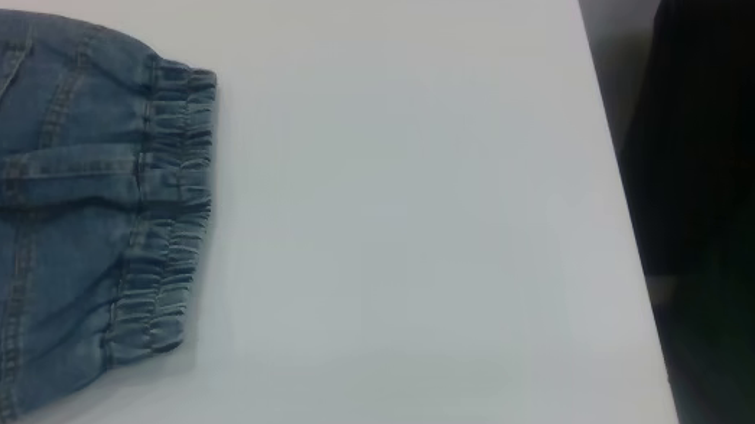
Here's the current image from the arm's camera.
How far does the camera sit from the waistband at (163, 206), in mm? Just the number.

513

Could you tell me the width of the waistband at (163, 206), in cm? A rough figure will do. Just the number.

4

